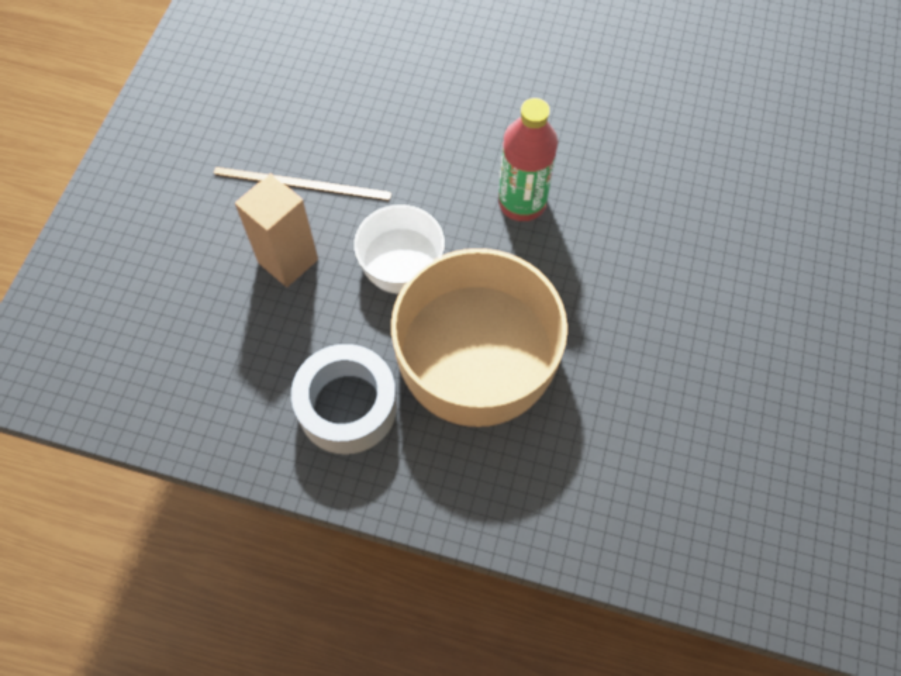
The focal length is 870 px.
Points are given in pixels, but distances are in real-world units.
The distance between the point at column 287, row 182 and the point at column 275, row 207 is 17cm.
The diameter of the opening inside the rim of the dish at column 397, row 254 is 10cm.
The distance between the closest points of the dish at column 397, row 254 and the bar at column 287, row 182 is 4cm.
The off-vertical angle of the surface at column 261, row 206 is 90°.
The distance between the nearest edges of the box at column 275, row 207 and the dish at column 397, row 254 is 5cm.
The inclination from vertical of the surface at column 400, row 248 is 90°.
